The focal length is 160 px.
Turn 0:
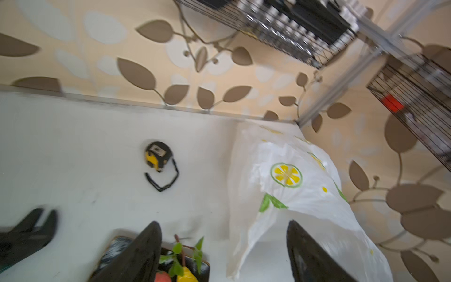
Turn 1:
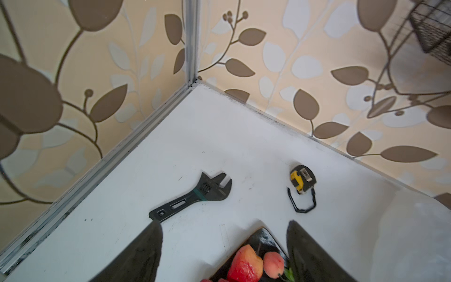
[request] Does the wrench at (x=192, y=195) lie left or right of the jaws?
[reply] left
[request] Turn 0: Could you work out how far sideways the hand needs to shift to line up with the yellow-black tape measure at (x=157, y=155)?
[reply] left: 16.8 cm
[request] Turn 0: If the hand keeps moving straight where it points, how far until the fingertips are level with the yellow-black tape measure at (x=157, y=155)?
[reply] 28.4 cm
